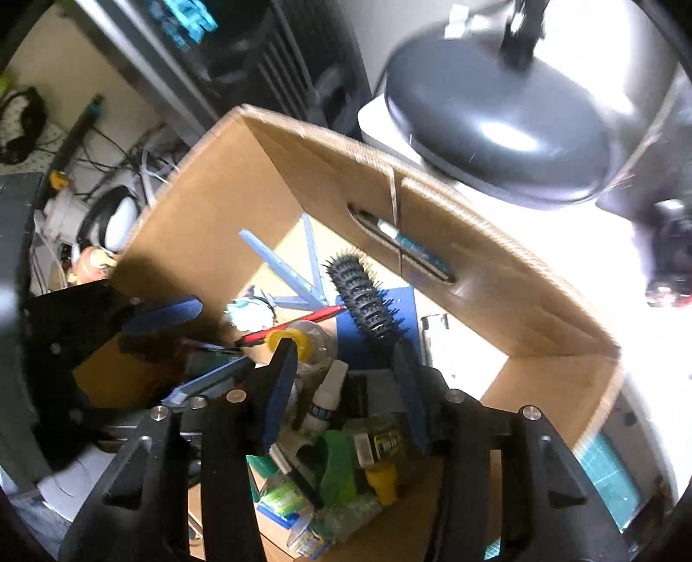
Which one is closer to the lens, the black hairbrush near <368, 302> or the surface at <164, 83>, in this image?
surface at <164, 83>
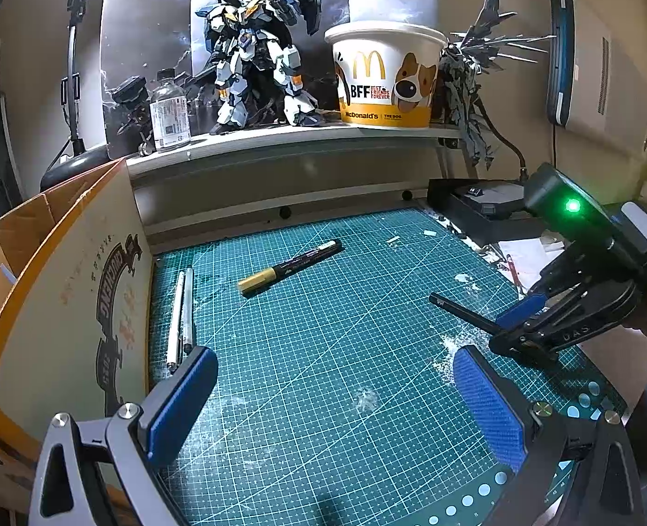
Which one is closer to the lens, the surface at <174, 404> or the gold-capped black marker near <291, 266>, in this image?
surface at <174, 404>
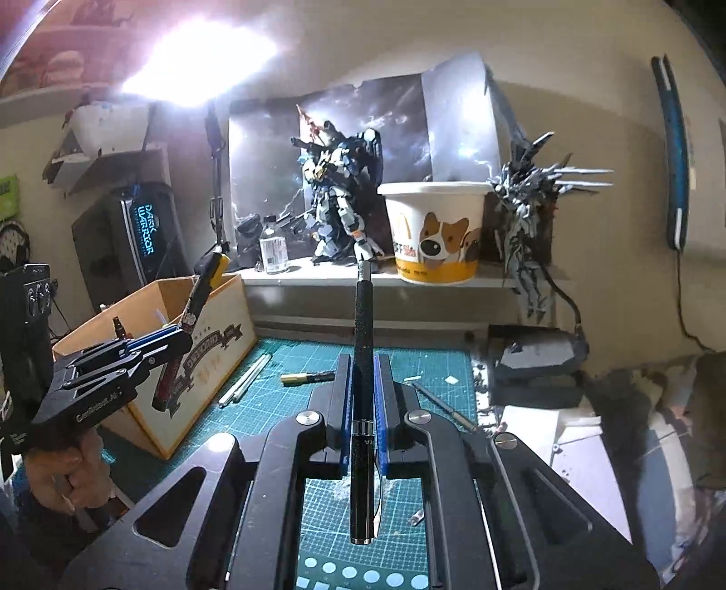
Which one is closer to the lens, the slim black pen near <364, 326> or the cardboard box near <218, 317>, in this image?
slim black pen
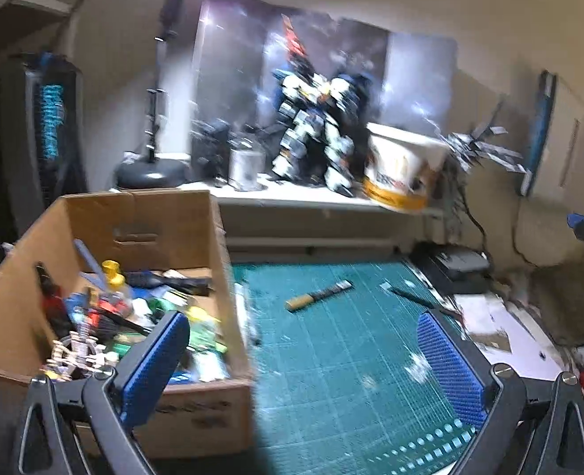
Which one is closer to the lens, the green cutting mat near <349, 381> or the yellow-handled knife near <318, 295>, in this image?
green cutting mat
